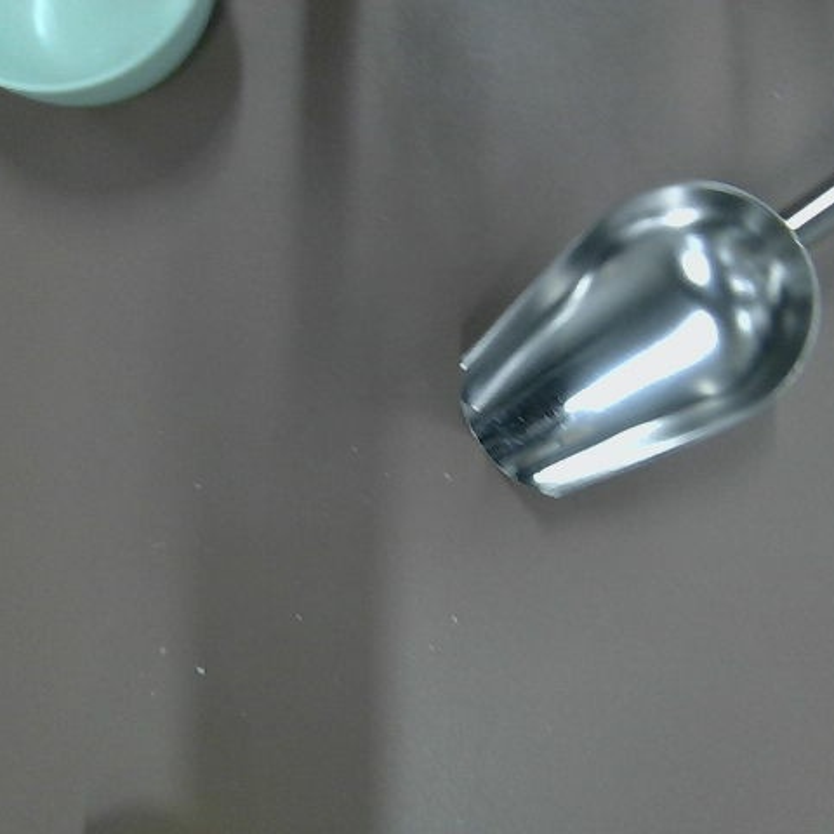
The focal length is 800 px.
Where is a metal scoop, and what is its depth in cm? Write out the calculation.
Pixel: (640, 337)
Edges: (672, 185), (762, 405)
Size in pixels = sqrt((762 - 672)^2 + (405 - 185)^2) = 238 px
Actual size: about 9.4 cm
Depth = focal length * actual size / size in pixels = 800 * 9.4 / 238 = 31.6 cm
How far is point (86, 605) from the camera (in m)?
0.370
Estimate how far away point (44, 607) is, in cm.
37.2
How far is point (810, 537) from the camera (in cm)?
34.4
